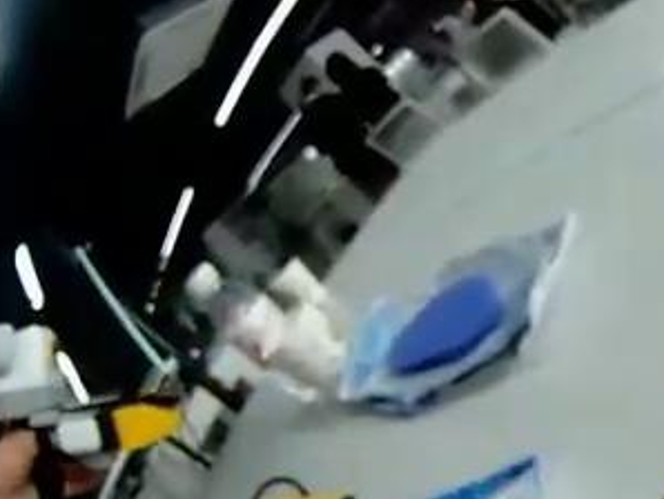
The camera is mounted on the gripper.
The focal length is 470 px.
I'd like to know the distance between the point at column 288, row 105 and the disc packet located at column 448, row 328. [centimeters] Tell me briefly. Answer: About 486.7 cm, straight-line.
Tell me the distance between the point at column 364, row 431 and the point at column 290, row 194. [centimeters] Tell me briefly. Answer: ~462.3 cm
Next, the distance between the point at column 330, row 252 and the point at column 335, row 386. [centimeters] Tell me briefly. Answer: Roughly 446.9 cm in a straight line.
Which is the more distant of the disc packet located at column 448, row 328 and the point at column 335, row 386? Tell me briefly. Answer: The point at column 335, row 386.
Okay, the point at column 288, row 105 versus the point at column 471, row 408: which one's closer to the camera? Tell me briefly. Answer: The point at column 471, row 408, I think.
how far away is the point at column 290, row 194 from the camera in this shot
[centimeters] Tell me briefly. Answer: The depth is 488.2 cm.
